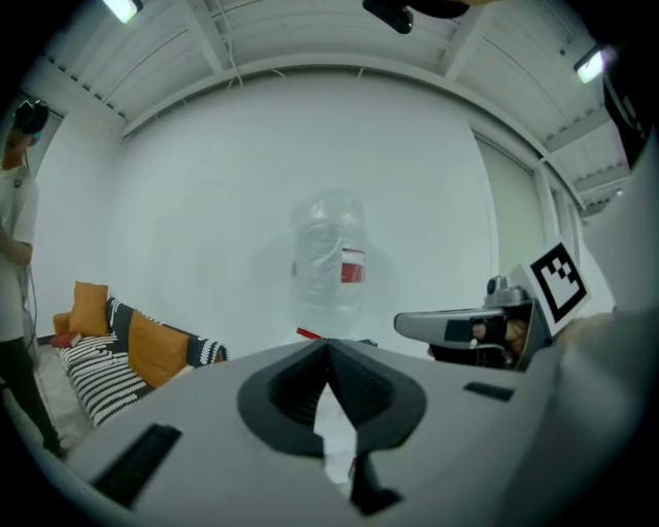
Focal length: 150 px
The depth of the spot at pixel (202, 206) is 0.760 m.
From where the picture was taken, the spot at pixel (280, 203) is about 0.765 m away.
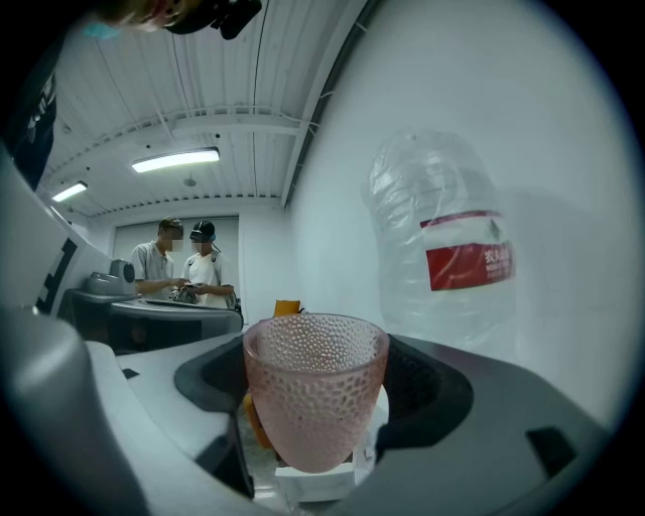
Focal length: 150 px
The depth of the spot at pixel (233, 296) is 1.110 m.
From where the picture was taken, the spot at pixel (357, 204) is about 0.879 m away.
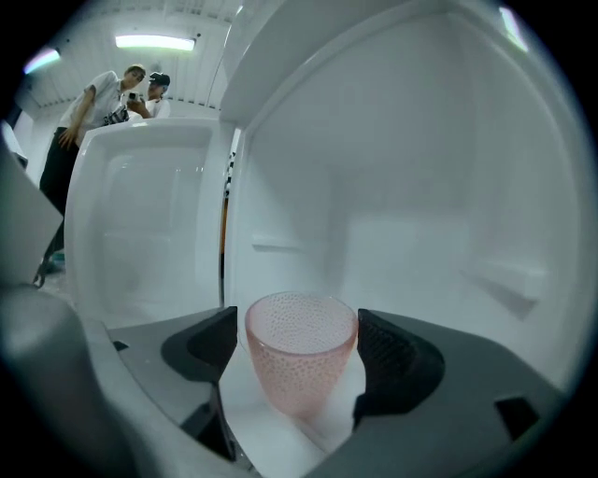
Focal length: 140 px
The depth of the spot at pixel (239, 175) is 0.170 m.
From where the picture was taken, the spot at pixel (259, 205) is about 0.185 m away.
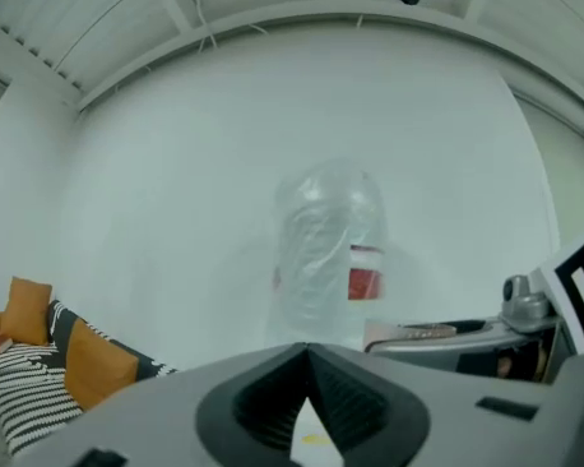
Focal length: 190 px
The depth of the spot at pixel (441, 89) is 0.735 m.
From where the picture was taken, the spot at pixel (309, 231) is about 0.381 m away.
